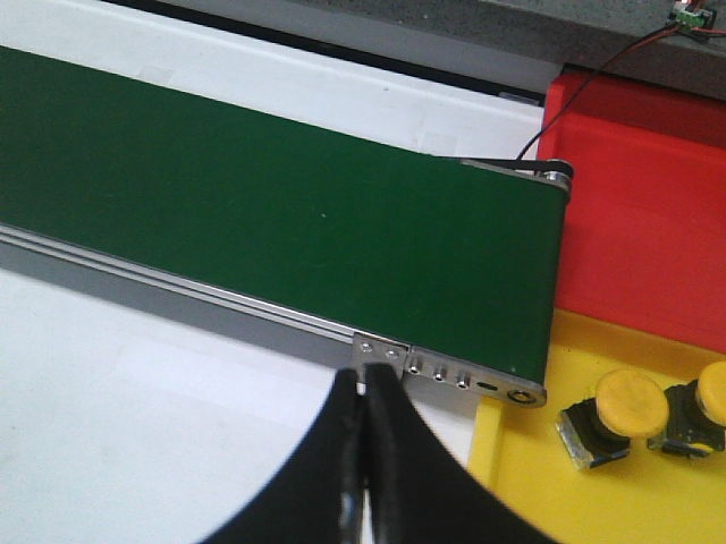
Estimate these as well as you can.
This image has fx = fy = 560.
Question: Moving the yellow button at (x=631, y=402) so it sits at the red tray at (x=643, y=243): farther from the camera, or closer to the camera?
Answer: Farther

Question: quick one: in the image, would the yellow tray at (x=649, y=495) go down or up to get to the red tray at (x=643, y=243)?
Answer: Up

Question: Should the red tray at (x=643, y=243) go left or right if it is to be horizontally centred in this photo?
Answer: Left

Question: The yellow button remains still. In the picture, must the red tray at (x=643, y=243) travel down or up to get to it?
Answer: Down

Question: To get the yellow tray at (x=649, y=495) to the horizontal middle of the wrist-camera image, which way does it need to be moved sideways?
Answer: Left

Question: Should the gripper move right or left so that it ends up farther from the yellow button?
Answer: Left

